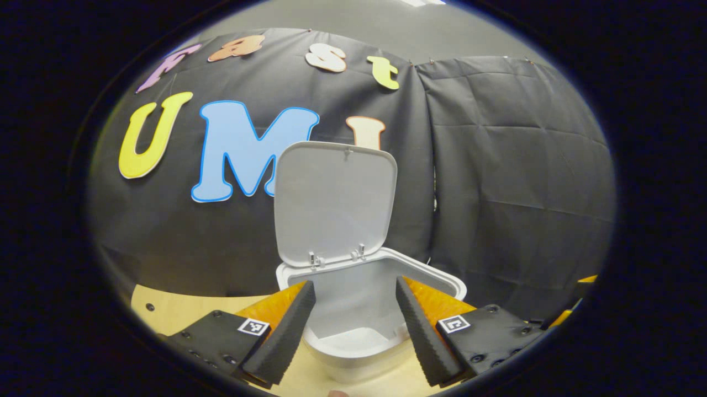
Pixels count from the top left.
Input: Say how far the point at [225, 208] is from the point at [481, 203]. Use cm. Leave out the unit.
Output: 91.9
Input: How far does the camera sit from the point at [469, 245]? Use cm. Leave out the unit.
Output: 65.4
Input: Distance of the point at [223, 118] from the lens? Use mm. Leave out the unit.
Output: 341
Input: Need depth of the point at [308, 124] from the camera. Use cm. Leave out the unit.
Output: 48.5
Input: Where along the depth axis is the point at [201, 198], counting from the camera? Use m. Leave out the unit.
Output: 0.350
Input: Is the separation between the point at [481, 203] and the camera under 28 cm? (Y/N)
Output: N.
